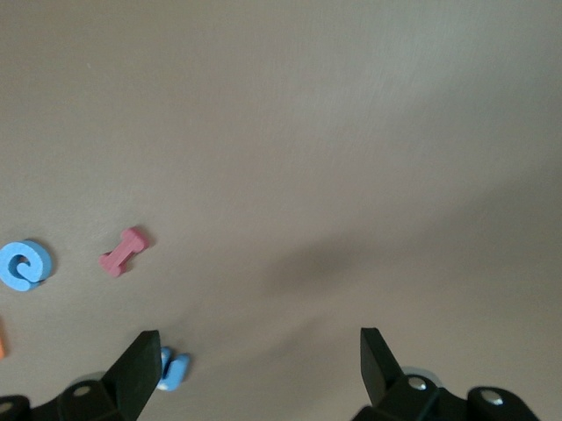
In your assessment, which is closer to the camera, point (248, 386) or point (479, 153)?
point (479, 153)

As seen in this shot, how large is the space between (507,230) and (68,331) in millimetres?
295

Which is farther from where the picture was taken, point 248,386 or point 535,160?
point 248,386

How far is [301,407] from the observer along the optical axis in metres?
0.227

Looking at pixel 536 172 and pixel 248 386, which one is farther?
pixel 248 386

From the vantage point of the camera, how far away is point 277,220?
0.214m

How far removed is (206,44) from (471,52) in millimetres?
158

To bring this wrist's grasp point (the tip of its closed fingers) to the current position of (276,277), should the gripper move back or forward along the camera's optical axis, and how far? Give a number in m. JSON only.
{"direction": "forward", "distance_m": 0.054}

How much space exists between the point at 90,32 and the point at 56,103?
4.9cm

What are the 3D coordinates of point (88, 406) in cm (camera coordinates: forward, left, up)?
(9.6, 5.5, -5.5)

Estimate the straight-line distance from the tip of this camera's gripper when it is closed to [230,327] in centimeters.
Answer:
6.6

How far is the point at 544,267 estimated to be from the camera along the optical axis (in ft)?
0.681

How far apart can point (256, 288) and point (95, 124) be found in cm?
14.7

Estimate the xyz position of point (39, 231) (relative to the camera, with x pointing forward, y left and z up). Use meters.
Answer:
(0.224, 0.163, -0.013)

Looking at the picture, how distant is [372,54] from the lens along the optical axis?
0.660 ft

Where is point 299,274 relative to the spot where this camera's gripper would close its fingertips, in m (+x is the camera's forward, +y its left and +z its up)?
(0.053, -0.022, 0.020)

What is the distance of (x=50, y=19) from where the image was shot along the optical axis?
210 mm

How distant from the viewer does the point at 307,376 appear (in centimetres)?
22.4

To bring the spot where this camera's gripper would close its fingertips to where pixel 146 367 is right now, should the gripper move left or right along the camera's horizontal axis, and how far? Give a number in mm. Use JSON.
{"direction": "left", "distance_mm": 42}

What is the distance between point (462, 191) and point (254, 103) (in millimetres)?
138

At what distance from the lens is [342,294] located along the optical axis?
21.7cm

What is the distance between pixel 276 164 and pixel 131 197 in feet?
0.315

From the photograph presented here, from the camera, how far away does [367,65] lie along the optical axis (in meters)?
0.202

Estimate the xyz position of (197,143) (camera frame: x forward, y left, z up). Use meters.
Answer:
(0.212, 0.054, 0.043)

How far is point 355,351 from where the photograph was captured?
0.723ft
